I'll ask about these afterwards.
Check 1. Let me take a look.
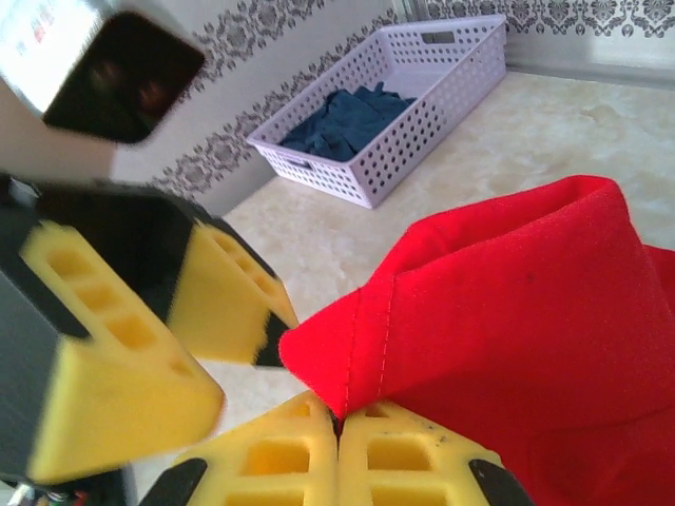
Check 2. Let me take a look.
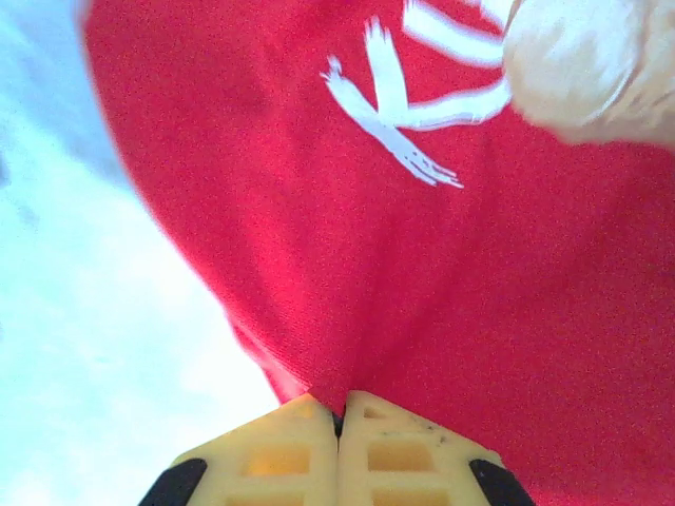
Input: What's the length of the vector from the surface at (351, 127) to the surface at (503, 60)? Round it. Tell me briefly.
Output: Estimated: 5 cm.
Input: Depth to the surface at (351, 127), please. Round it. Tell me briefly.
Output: Maybe 15 cm.
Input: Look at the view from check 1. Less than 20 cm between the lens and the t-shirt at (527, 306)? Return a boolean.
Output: true
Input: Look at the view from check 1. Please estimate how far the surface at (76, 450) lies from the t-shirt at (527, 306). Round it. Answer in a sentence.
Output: That's roughly 11 cm.
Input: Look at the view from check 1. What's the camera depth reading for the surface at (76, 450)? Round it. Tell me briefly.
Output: Somewhere near 9 cm.
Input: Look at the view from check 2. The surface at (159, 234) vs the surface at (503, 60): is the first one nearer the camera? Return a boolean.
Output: false
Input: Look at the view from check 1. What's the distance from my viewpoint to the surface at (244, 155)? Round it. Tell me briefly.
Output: Approximately 71 cm.
